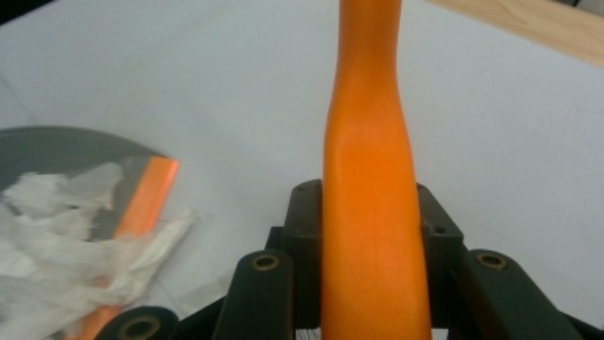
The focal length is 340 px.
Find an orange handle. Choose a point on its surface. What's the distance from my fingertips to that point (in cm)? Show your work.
Where the fingertips would meet: pixel (353, 208), depth ~ 11.2 cm
Orange handle: pixel (376, 323), depth ~ 6.9 cm
Ahead = object depth - fingertip depth = 6.9 - 11.2 = -4.3 cm
Right of the fingertips ~ 0.1 cm
Down from the fingertips ~ 2.1 cm
Distance = sqrt(ahead**2 + right**2 + down**2) = sqrt((-4.3)**2 + 0.1**2 + 2.1**2) = 4.8 cm
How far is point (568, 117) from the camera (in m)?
0.219
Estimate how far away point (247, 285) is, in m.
0.064
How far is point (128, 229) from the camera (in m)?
0.193
